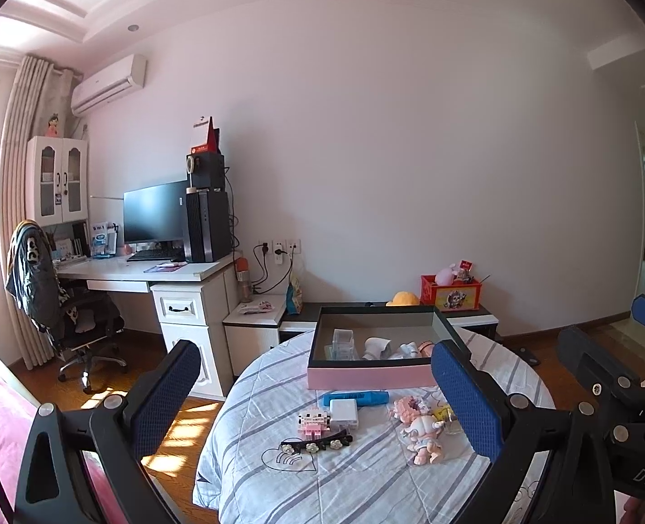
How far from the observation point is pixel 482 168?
1507 millimetres

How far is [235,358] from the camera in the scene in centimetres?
142.3

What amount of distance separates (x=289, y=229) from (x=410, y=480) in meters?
1.510

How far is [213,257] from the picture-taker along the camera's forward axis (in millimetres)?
1391

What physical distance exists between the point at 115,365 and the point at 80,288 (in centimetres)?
65.2

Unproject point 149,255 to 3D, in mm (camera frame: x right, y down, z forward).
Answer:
(-1109, -42, 1541)

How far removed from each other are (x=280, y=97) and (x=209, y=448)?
69.24 inches

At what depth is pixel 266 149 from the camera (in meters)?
1.568

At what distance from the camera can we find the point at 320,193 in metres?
1.601

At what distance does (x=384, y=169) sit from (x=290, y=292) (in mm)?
894

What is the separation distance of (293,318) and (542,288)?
182.9 centimetres

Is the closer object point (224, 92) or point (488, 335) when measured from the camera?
point (488, 335)

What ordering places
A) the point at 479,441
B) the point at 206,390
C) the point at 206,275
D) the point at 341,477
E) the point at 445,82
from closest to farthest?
the point at 479,441
the point at 341,477
the point at 206,275
the point at 206,390
the point at 445,82

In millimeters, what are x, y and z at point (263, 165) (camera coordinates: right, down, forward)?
(-355, -581, 1588)

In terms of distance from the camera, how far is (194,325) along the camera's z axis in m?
1.214

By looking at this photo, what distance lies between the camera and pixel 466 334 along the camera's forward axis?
580 millimetres

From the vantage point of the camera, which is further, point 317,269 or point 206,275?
point 317,269

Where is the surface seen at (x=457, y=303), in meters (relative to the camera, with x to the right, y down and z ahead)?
(0.774, 0.238, 1.450)

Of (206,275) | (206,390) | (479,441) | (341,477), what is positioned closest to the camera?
(479,441)

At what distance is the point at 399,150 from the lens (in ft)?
5.013

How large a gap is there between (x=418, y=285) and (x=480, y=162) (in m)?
0.904

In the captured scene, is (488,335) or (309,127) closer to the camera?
(488,335)

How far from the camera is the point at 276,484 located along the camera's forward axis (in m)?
0.244
